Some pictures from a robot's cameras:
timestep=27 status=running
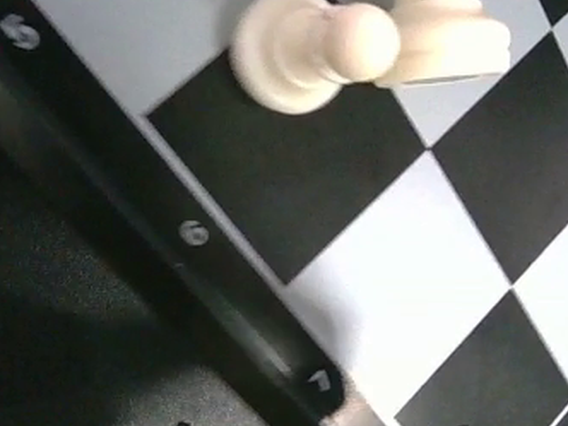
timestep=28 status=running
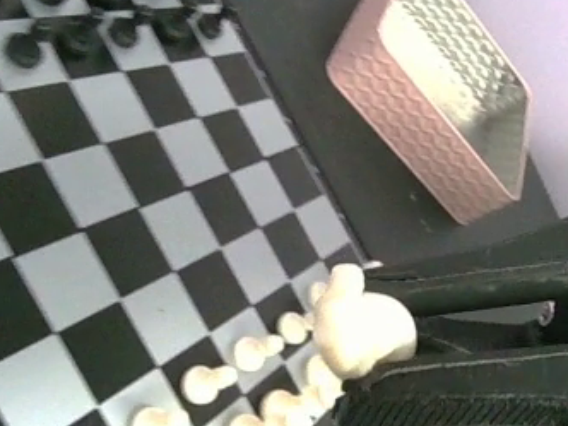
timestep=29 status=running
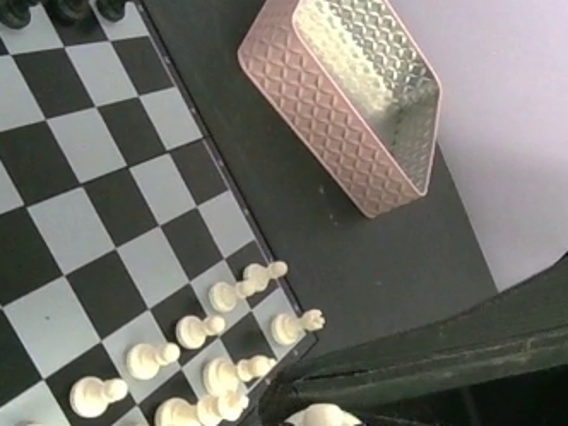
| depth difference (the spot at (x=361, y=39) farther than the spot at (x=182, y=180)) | 25.6 centimeters |
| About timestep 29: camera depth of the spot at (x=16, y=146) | 28.7 centimeters |
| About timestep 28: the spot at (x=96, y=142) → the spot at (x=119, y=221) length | 3.7 centimeters |
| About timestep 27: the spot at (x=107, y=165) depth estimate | 8.4 centimeters |
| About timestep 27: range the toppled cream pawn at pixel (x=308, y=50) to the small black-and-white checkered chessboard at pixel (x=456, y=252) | 4.3 centimeters |
